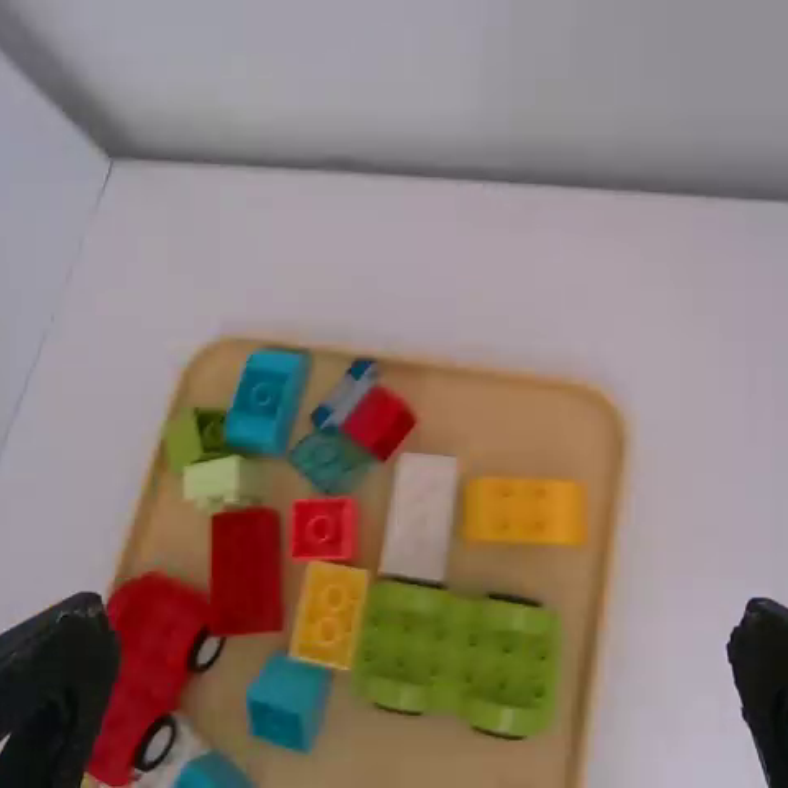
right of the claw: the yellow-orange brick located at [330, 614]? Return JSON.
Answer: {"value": false}
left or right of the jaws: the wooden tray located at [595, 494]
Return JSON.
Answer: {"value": "right"}
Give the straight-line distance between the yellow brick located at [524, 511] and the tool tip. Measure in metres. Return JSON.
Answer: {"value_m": 0.231}
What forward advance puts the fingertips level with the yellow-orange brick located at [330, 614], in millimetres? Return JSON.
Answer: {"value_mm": 171}
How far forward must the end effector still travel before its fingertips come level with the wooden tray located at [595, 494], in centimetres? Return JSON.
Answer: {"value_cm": 20.7}
